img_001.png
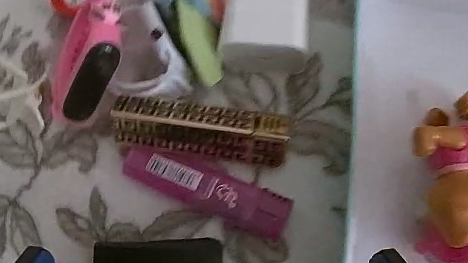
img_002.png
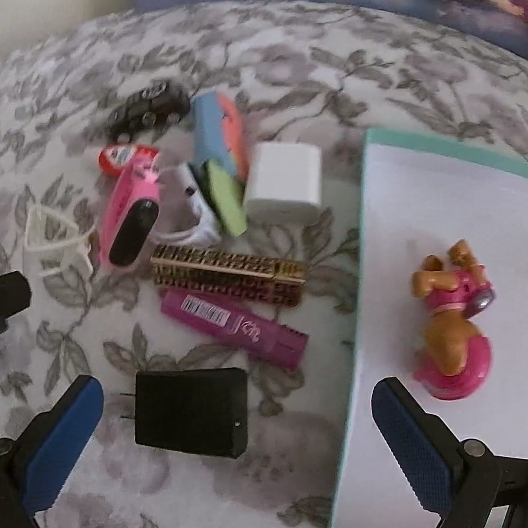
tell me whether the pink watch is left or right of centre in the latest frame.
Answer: left
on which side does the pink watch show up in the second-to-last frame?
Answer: left
